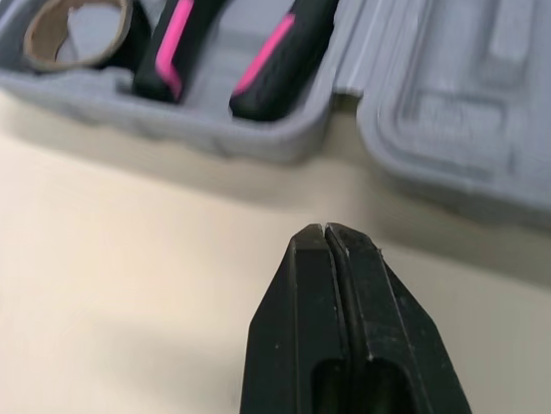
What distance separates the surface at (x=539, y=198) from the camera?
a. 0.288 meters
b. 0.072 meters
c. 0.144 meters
b

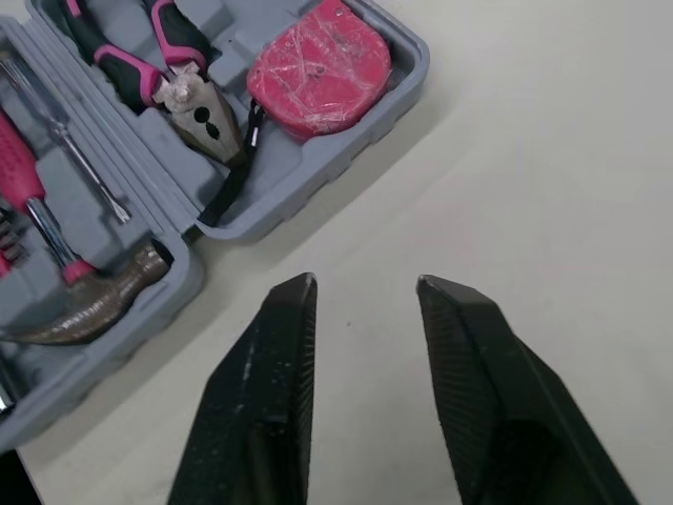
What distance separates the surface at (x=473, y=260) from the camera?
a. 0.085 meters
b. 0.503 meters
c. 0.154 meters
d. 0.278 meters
c

